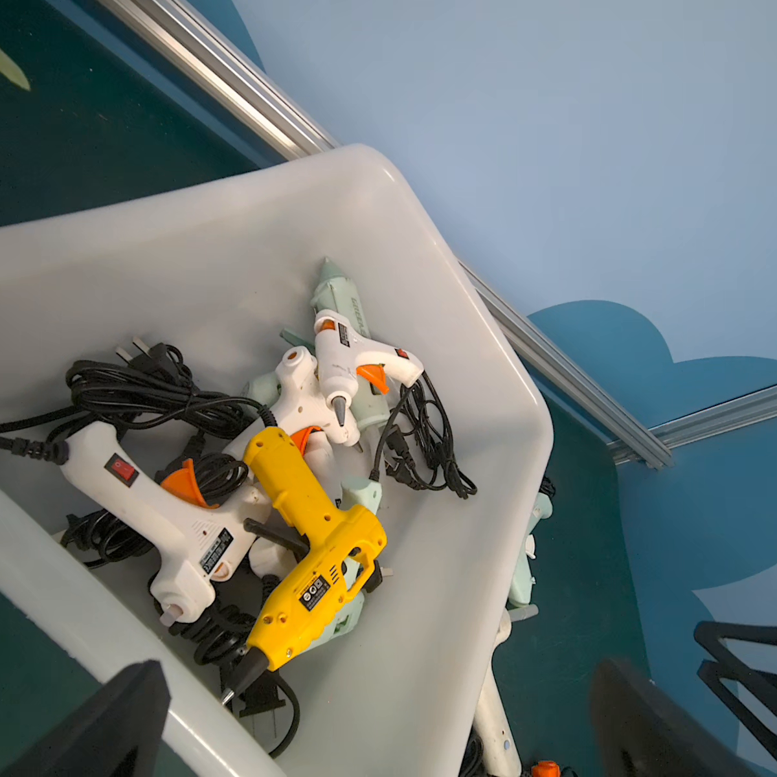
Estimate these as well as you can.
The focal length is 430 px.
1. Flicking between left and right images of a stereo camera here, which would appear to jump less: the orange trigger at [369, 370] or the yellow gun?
the orange trigger
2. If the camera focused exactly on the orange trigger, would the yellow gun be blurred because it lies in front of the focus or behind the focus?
in front of the focus
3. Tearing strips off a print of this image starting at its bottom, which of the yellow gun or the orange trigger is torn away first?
the yellow gun
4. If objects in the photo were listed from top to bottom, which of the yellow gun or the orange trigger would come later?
the yellow gun
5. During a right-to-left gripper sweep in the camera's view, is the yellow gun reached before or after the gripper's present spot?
after
